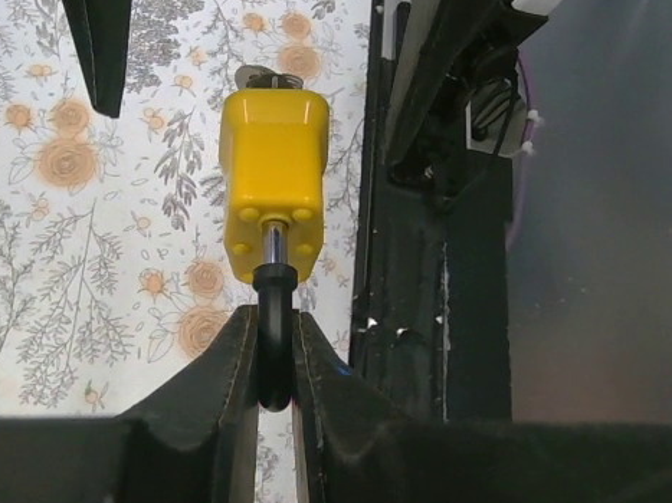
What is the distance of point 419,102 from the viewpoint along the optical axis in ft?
0.510

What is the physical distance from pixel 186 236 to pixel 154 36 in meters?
0.188

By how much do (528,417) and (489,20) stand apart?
29.5 cm

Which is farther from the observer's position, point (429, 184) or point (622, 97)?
point (622, 97)

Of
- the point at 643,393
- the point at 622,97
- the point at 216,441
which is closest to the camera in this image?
the point at 216,441

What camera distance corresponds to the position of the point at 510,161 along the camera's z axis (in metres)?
0.530

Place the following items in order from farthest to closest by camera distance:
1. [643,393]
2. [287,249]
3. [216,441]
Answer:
[643,393] > [287,249] > [216,441]

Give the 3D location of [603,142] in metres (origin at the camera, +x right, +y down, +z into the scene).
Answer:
(0.258, -0.105, 0.572)

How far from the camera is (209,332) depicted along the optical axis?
40.4 centimetres

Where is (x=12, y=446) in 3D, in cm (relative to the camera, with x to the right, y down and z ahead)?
(-1.9, 1.1, 3.1)

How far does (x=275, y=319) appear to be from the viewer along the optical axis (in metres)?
0.125

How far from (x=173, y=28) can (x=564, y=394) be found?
0.450 meters

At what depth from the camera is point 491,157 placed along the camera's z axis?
52.3 centimetres

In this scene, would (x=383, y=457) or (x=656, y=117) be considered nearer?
(x=383, y=457)

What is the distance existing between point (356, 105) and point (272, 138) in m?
0.385

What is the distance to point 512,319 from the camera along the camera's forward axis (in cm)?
47.6

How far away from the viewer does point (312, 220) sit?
0.443ft

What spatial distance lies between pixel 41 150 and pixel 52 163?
1.4 cm

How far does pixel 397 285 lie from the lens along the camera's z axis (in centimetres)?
46.0

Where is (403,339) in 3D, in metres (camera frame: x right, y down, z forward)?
(0.052, 0.069, 0.445)

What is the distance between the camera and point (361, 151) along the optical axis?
0.492 meters

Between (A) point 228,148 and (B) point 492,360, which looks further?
(B) point 492,360

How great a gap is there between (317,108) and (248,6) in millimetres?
422
